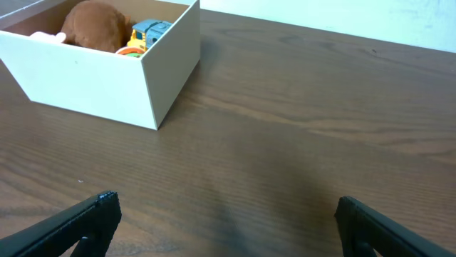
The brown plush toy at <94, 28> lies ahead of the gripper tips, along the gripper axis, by 11 in.
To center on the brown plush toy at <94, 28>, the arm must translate left.
